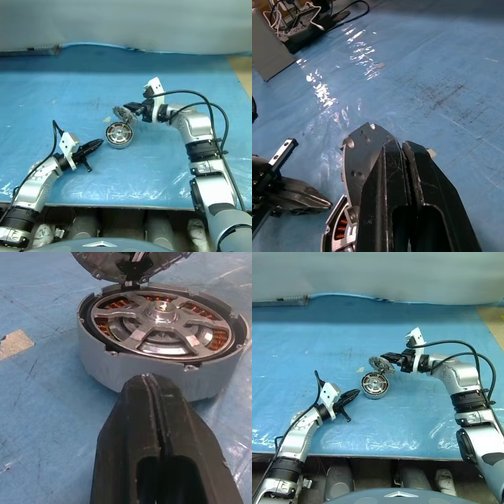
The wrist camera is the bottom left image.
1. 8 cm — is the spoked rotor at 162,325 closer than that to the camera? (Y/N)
N.
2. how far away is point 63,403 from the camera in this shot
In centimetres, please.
13.4 cm.
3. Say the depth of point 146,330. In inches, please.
5.3 in.
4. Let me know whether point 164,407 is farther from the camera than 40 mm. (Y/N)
Y.
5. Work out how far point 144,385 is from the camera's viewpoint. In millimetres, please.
85 mm.
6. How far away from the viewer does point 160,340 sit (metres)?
0.133 m.
